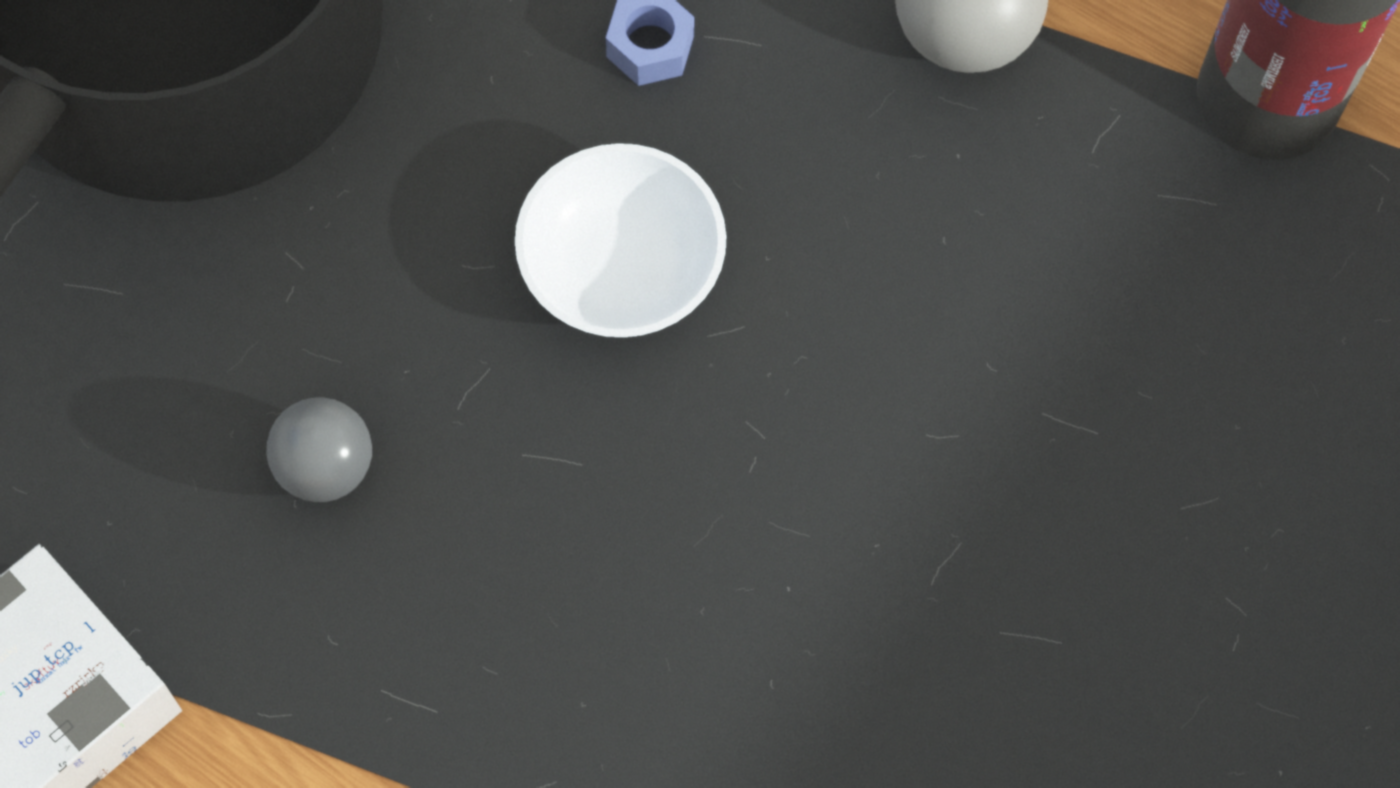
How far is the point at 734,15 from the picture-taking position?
3.759ft

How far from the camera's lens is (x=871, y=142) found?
1126 mm

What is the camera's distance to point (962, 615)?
3.463 ft

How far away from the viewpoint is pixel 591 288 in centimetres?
109.7

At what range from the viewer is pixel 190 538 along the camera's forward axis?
1.06 meters

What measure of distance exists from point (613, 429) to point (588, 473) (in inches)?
0.81

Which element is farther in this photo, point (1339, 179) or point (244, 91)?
point (1339, 179)

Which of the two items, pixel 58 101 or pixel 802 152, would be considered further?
pixel 802 152

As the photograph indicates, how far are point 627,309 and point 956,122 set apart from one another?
15.8 cm

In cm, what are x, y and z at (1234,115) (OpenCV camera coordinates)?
(21.4, -11.1, 110.6)

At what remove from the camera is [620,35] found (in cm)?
112.3

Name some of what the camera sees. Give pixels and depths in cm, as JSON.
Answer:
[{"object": "nut", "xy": [654, 59], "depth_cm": 111.9}, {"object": "bowl", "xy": [620, 240], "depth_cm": 110.5}]

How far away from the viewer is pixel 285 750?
1.03 m

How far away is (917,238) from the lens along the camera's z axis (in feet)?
3.65

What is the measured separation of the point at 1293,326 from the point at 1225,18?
12.5cm

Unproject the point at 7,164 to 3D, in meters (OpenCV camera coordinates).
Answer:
(-0.253, -0.084, 1.012)

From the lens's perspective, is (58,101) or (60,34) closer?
(58,101)

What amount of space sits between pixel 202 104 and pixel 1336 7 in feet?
1.38
